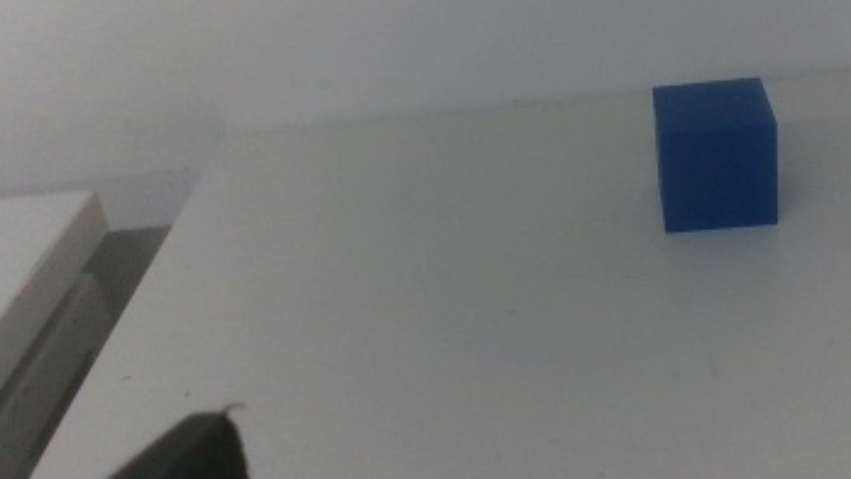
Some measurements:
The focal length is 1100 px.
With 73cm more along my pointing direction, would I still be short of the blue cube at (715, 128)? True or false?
False
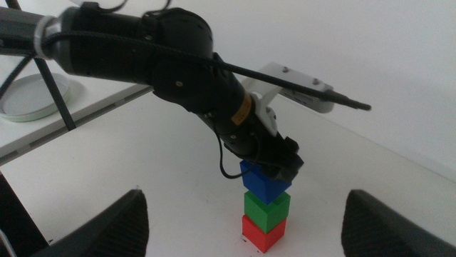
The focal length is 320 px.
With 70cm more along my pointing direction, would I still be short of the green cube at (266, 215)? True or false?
False
